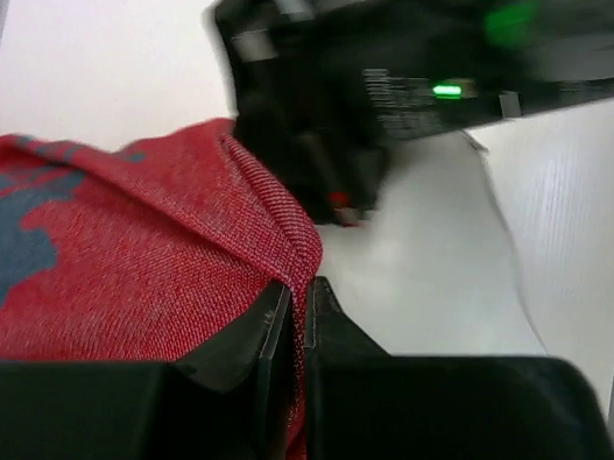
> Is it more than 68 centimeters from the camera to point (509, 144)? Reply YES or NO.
NO
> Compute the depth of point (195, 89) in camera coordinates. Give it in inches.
18.7
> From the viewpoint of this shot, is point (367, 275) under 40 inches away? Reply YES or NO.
YES
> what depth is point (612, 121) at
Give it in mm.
402
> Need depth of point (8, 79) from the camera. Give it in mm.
512
